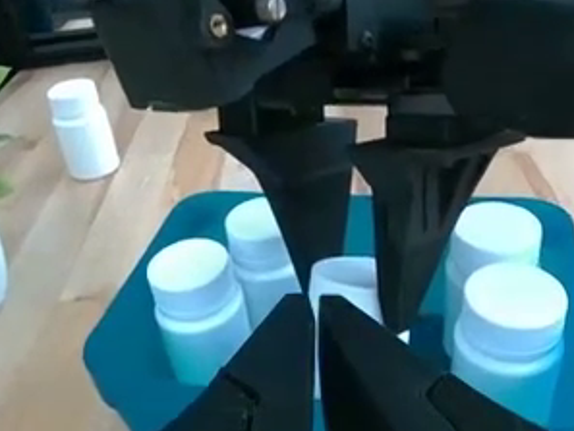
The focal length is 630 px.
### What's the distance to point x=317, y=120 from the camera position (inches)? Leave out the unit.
9.4

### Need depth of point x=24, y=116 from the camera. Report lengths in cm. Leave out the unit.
61.0

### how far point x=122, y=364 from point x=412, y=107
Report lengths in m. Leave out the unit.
0.149

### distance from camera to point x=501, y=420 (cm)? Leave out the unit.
6.5

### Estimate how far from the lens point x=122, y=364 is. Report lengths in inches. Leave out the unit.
9.7

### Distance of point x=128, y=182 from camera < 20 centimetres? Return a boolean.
False

